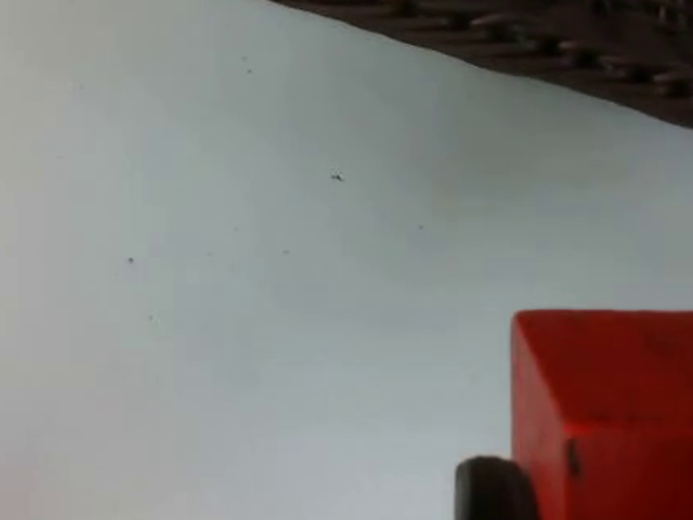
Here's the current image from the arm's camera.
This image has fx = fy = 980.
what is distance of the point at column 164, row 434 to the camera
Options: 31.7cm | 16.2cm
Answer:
31.7cm
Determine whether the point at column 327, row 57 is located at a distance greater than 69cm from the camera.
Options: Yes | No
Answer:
No
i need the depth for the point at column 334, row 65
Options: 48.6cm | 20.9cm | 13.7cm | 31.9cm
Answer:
31.9cm
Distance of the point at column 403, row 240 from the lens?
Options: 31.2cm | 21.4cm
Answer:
31.2cm
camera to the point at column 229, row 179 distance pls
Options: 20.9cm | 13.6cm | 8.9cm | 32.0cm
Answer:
32.0cm
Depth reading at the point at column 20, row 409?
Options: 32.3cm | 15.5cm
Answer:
32.3cm
